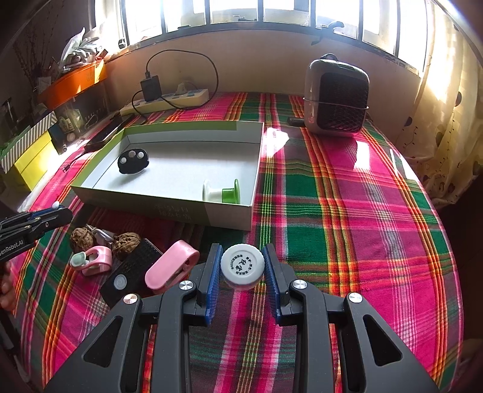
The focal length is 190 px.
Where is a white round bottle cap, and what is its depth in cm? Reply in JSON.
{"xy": [242, 265], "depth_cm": 10.6}
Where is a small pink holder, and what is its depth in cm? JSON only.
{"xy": [96, 260], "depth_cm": 12.3}
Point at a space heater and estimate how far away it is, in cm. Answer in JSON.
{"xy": [337, 98], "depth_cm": 22.4}
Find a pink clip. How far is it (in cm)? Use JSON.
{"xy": [172, 267], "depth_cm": 12.1}
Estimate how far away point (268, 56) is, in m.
0.38
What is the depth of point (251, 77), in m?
0.43
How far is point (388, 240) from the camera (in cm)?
14.7
